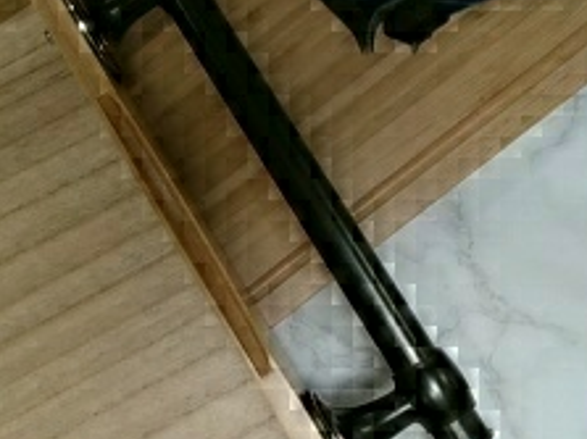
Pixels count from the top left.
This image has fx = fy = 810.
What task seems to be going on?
It may be opening or closing a wooden drawer or door by its black bar handle, but the photo doesn't make this certain.
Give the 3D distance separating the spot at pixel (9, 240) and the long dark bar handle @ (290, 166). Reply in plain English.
Around 16.3cm.
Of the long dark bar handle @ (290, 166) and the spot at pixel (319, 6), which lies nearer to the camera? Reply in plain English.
The long dark bar handle @ (290, 166) is the nearer one.
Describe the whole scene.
A glossy black bar with mounts near both ends crosses the view diagonally, next to a thin wooden edge. Light striped wood is on the left, browner wood is behind the bar, and a pale grey-white marbled surface is at the lower right. Part of a dark, shiny object shows at the top edge.
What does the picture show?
A long, shiny black bar runs diagonally in front of wooden surfaces and a pale marbled surface.
